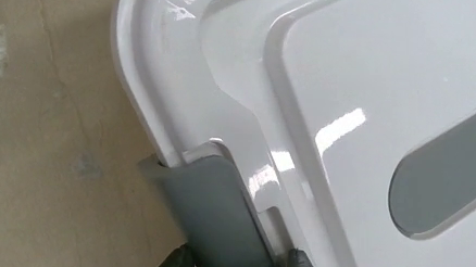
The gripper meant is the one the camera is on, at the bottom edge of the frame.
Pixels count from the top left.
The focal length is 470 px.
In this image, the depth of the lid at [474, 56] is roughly 170 mm.
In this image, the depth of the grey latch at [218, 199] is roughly 129 mm.
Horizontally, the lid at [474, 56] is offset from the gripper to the right.
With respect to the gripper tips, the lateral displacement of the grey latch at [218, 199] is 6 mm to the left.
